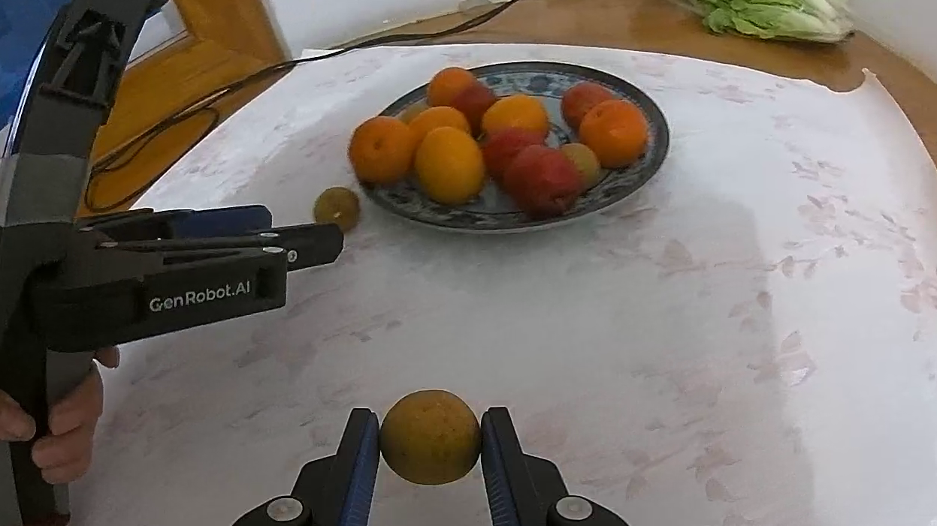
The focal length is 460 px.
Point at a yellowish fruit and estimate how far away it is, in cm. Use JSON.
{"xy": [429, 434], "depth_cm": 11.1}
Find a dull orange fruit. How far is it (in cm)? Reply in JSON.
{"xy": [383, 142], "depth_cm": 21.3}
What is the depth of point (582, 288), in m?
0.18
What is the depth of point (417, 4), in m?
0.48
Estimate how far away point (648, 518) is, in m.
0.12
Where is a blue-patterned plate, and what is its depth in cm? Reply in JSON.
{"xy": [491, 213], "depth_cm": 21.6}
